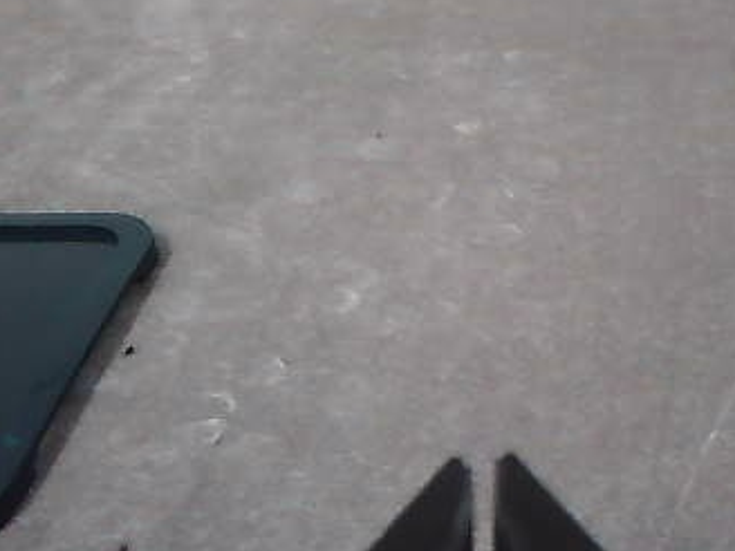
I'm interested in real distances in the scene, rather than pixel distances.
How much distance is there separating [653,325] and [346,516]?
12.4cm

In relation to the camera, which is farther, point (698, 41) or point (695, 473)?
point (698, 41)

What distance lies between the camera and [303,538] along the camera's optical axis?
27.1cm

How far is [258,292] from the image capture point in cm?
36.6

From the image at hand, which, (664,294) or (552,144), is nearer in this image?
(664,294)

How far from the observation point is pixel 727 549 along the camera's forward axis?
0.25 m

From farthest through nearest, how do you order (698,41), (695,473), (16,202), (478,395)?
(698,41) → (16,202) → (478,395) → (695,473)

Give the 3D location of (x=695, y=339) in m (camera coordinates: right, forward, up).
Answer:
(0.107, 0.323, -0.021)

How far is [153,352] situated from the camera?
0.34m

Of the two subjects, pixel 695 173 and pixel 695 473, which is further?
pixel 695 173

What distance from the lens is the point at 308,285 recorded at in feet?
1.21

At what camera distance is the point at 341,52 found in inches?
21.41

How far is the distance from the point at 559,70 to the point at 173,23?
0.23 metres

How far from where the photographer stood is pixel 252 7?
23.99 inches

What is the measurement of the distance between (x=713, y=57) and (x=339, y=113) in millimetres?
199

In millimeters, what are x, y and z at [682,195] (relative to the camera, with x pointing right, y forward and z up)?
(127, 397, 32)

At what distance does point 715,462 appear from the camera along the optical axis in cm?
27.8

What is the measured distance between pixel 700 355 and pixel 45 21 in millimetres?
450

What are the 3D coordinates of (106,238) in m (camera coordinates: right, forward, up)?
(-0.098, 0.394, 0.014)

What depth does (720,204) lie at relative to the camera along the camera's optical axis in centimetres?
39.0

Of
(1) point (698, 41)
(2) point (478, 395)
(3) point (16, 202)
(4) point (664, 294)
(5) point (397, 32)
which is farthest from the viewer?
(5) point (397, 32)

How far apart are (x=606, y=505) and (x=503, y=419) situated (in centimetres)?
4.3

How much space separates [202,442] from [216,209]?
0.14m
